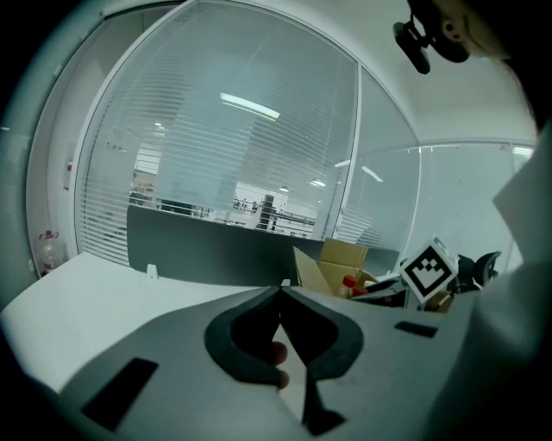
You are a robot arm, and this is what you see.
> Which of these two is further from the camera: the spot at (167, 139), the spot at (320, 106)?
the spot at (320, 106)
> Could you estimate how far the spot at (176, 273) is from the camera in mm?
381 millimetres
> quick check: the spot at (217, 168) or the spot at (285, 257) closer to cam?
the spot at (217, 168)
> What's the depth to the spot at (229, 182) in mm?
467 millimetres
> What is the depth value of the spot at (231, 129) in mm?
422 millimetres
